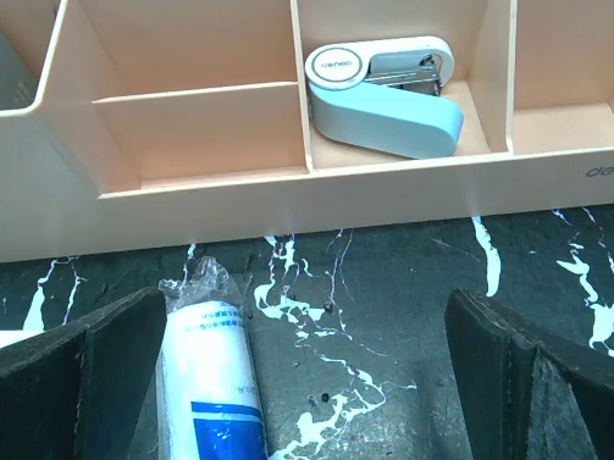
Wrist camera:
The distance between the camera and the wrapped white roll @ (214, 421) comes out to 15 centimetres.
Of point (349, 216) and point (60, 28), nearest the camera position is point (60, 28).
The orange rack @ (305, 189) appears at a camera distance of 19 centimetres.
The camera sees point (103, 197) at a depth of 19 centimetres.
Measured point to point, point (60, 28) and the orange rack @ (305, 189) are 10 centimetres apart.
